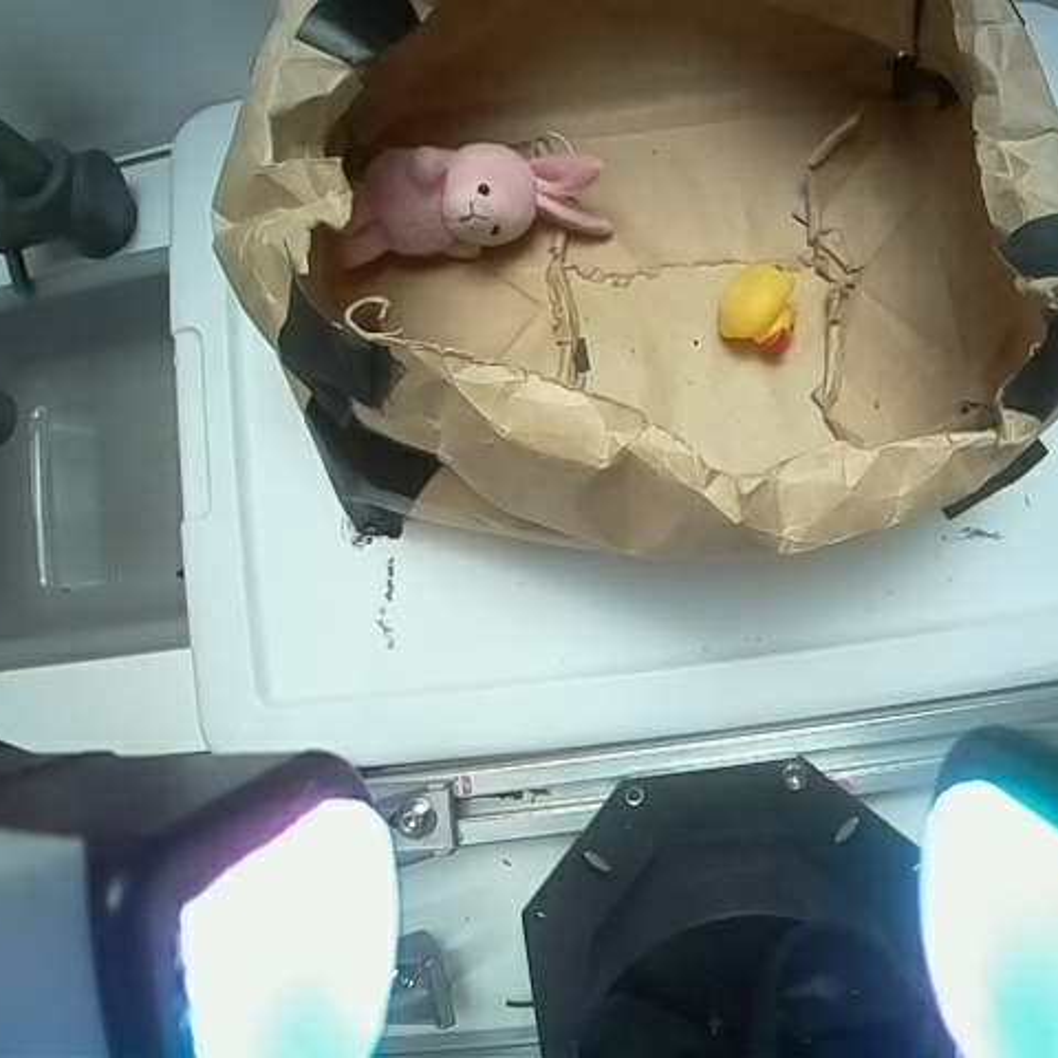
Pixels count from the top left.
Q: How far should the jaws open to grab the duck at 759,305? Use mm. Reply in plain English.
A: The true width of the duck at 759,305 is 29 millimetres.
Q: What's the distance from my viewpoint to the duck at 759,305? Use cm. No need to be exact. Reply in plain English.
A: The depth of the duck at 759,305 is 28 centimetres.
